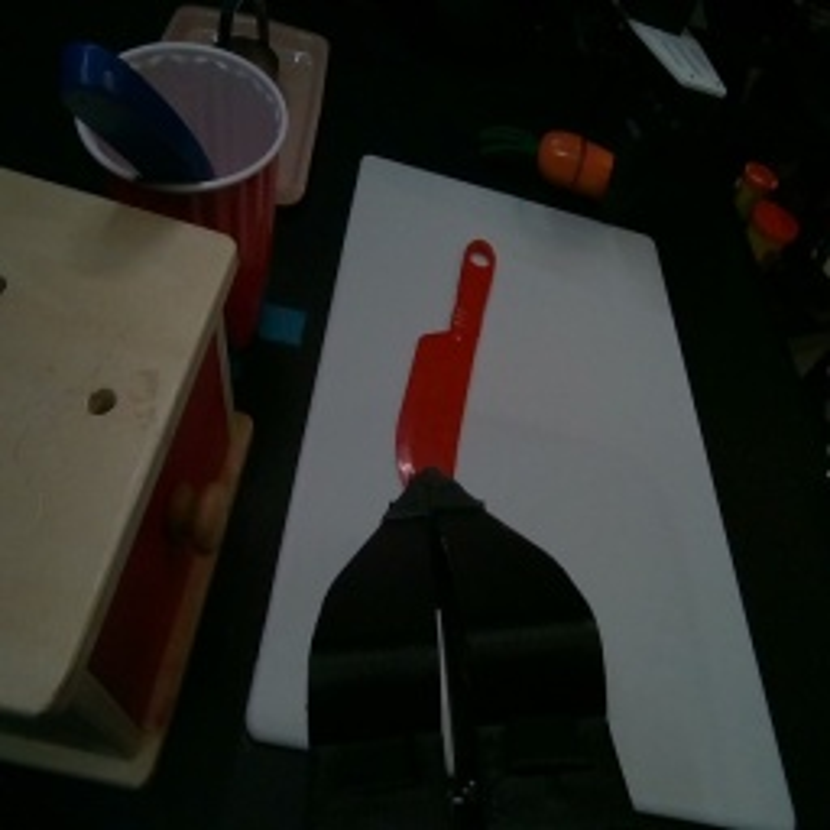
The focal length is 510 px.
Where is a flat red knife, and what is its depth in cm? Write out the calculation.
Position in the image: (439, 358)
Opposite edges: (417, 356), (471, 367)
Apparent span = √((471 - 417)² + (367 - 356)²) = 55 px
True span ≈ 3.7 cm
Depth = focal length · true span / apparent span = 510 · 3.7 / 55 = 34.3 cm
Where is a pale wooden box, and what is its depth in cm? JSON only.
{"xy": [98, 390], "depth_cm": 16.9}
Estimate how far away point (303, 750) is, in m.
0.234
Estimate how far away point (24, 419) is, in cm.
16.0
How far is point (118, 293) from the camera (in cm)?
18.8
